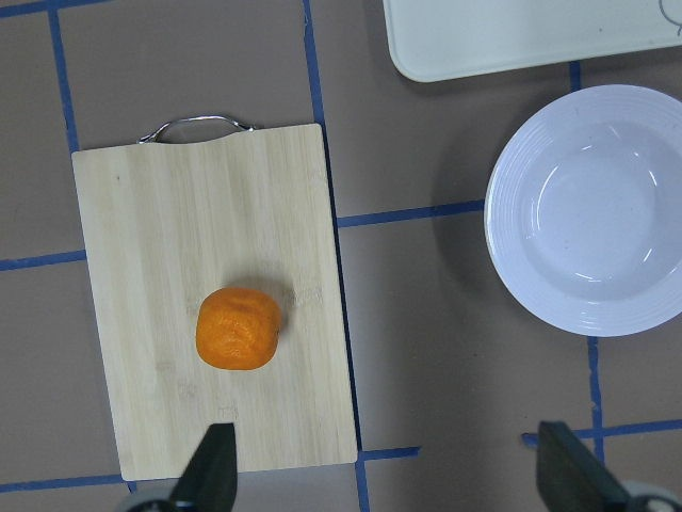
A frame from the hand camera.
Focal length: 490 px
What's the distance from my viewpoint to the point at 571,326 (millimetres)? Number only.
452
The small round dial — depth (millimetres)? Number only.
small round dial not found
distance camera the point at 79,326
Measure in millimetres. Number only.
500
